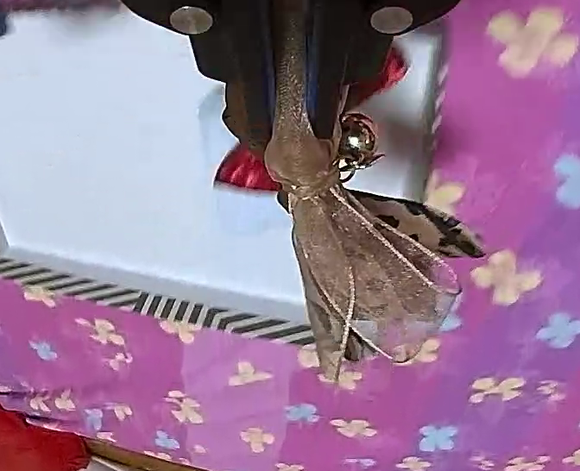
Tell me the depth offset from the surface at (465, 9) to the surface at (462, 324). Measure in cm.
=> Around 14.1 cm deeper.
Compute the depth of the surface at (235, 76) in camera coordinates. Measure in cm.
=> Looks like 9.8 cm.
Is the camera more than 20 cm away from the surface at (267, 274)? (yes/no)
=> Yes
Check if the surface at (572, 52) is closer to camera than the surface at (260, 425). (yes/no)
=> Yes
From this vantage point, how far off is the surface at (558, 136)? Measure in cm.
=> The depth is 25.5 cm.
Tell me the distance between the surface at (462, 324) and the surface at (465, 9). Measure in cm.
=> Straight line: 22.6 cm.
